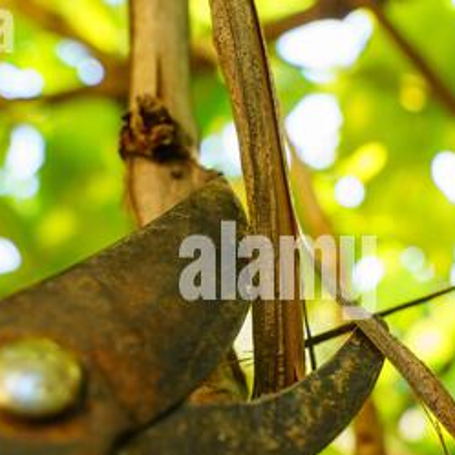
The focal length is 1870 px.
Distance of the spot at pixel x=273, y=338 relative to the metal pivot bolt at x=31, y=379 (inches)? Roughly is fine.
approximately 2 inches
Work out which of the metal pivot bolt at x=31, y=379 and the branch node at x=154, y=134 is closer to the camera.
the metal pivot bolt
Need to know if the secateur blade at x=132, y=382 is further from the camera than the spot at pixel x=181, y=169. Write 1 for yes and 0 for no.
0
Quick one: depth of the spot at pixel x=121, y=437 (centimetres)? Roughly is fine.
approximately 27 centimetres
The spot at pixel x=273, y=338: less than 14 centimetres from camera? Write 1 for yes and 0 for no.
0
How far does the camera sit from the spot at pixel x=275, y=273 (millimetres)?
approximately 305 millimetres
